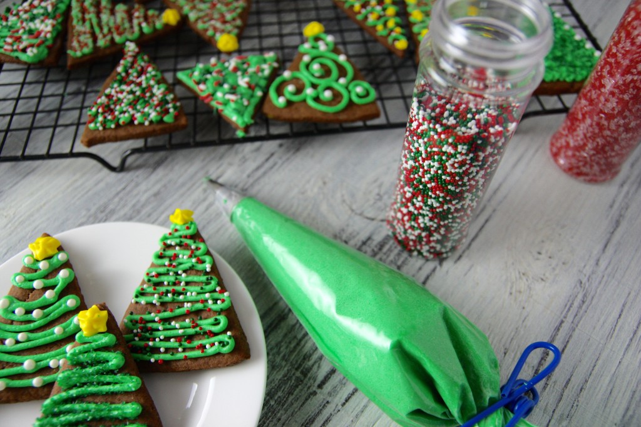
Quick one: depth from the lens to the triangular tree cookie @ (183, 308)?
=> 358 millimetres
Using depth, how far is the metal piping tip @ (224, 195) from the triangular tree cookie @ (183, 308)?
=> 75 millimetres
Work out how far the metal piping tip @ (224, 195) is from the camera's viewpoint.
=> 407 millimetres
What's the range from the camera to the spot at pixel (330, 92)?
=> 436 millimetres
